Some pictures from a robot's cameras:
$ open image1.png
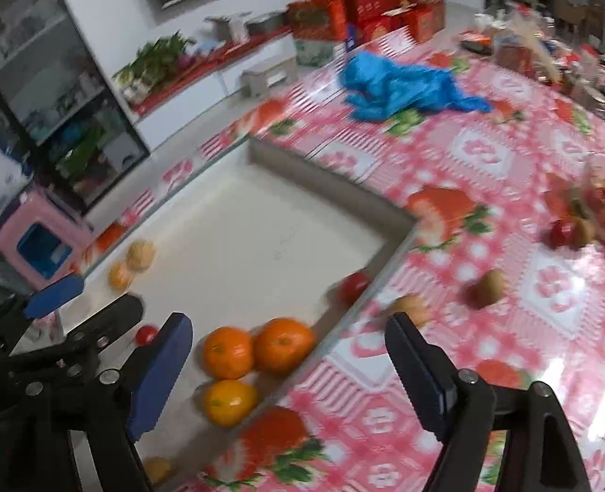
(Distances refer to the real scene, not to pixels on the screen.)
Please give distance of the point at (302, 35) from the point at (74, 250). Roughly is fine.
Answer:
178 centimeters
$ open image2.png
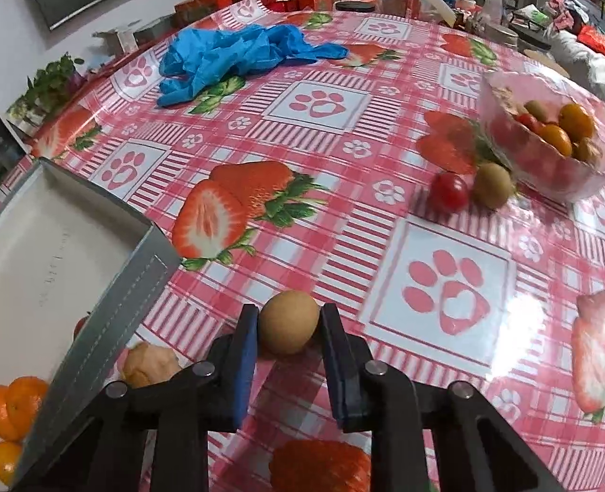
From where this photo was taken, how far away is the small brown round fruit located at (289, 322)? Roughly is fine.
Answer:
Maybe 11 centimeters.
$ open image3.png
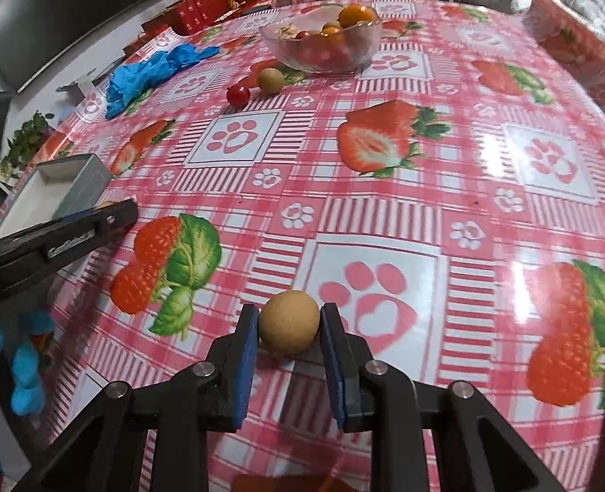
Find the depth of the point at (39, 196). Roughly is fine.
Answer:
Maybe 29 centimeters.
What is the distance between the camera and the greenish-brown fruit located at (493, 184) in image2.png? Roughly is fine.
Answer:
Depth: 14 centimeters.
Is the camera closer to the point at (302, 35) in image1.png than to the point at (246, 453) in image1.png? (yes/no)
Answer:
no
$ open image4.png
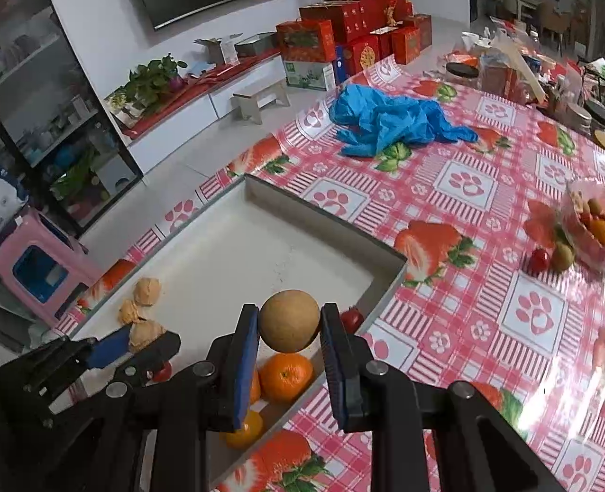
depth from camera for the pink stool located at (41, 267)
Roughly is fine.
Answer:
Its depth is about 86 centimeters.
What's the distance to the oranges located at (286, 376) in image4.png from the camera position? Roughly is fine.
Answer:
Close to 19 centimeters.
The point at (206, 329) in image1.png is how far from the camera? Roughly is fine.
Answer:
The depth is 22 centimeters.
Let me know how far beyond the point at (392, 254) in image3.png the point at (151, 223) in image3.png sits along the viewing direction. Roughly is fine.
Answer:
Roughly 6 centimeters farther from the camera.
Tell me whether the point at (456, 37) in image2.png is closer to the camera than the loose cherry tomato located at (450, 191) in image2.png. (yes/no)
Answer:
no
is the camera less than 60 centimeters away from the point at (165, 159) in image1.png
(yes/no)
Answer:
no
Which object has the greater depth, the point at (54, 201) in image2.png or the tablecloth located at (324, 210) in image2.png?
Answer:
The point at (54, 201) in image2.png.
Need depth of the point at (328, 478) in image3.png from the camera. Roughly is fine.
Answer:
Depth: 9 centimeters.
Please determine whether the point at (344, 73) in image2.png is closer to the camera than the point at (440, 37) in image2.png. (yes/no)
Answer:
yes
